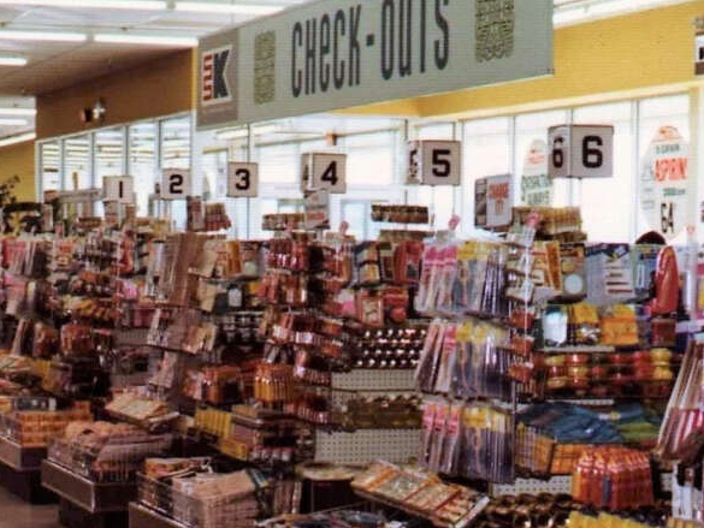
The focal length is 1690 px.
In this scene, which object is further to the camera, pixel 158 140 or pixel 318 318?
pixel 158 140

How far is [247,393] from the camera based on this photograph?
8.67 metres

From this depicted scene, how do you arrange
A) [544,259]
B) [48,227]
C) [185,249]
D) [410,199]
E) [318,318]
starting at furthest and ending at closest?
[410,199] → [48,227] → [185,249] → [318,318] → [544,259]

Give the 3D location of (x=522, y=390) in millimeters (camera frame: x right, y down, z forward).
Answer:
(598, 442, 5916)

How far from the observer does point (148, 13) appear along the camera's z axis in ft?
52.7

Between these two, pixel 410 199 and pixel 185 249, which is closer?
pixel 185 249

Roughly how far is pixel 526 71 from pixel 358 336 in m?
2.37

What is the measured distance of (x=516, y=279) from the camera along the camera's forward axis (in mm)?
5926

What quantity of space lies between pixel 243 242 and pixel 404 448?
1.87 m

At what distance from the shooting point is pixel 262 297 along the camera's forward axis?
8.23 m

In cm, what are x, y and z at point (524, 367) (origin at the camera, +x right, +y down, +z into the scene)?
(59, 36, 583)

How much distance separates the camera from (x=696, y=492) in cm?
497

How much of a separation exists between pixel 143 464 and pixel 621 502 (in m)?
4.19

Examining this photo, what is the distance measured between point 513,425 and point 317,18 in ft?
6.76

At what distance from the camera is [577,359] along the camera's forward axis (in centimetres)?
592

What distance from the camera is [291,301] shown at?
793 cm

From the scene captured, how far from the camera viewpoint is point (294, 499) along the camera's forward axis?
24.9 feet

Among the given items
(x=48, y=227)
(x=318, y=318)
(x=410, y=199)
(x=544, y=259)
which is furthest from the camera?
(x=410, y=199)

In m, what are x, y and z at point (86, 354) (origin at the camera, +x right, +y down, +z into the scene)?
(-1.78, 0.60, 11.26)

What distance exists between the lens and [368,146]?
2102 cm

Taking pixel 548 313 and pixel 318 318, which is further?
pixel 318 318

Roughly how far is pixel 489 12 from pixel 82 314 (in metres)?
6.21

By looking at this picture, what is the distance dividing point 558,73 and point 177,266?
323 inches
